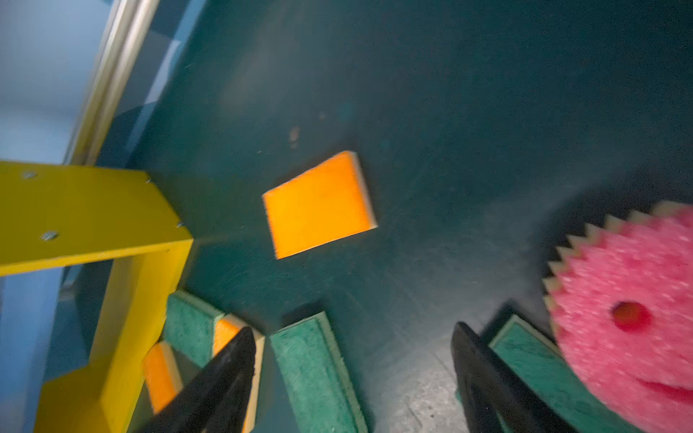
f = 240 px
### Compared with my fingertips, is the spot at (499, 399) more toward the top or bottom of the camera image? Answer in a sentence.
The spot at (499, 399) is nearer the bottom of the camera image than the fingertips.

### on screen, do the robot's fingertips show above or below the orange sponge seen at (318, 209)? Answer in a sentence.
The robot's fingertips appear below the orange sponge seen at (318, 209) in the photo.

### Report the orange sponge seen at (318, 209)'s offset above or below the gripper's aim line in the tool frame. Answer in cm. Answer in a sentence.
It's 2.7 cm down.

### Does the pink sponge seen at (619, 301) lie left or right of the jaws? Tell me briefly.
From what I can see, right.

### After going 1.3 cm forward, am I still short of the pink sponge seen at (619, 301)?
Yes

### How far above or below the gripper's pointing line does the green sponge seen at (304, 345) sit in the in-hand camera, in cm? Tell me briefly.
14.6 cm down.

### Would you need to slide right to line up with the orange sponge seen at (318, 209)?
No

